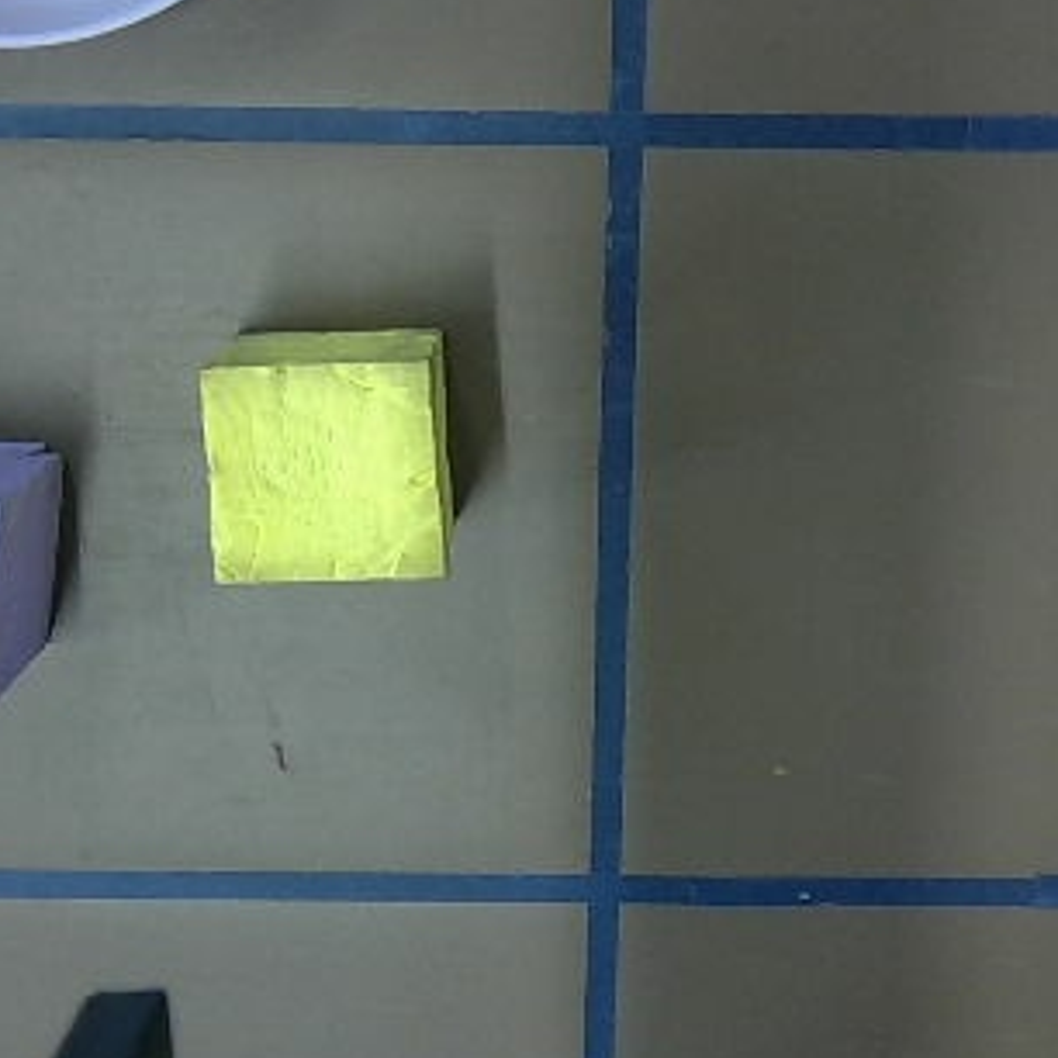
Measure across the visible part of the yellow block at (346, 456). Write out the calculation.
True span ≈ 6.4 cm
Edges: (207, 460), (449, 454)
Span in the image = √((449 - 207)² + (460 - 454)²) = 242 px
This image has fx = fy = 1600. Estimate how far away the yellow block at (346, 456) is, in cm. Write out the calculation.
Distance from the camera = focal length × true span / span in the image = 1600 × 6.4 / 242 = 42.3 cm
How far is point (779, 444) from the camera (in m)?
0.48
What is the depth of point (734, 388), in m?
0.48
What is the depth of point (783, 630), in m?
0.49
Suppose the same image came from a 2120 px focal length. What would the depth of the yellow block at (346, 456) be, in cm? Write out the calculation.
Distance from the camera = focal length × true span / span in the image = 2120 × 6.4 / 242 = 56.1 cm
